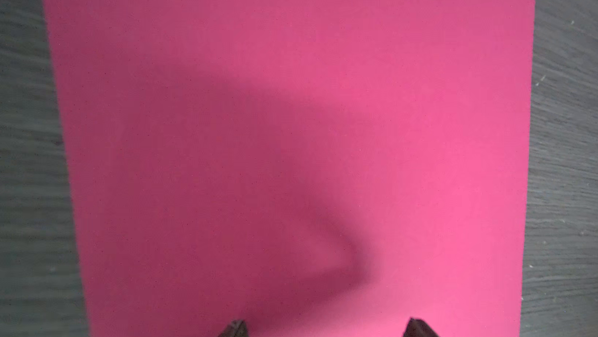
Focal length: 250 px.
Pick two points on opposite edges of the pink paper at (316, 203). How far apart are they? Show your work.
Actual size: about 20.6 cm
Edges: (73, 203), (525, 203)
Apparent size = 525 - 73 = 452 px
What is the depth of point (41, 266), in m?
0.074
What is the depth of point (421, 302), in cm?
12.4
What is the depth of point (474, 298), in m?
0.136
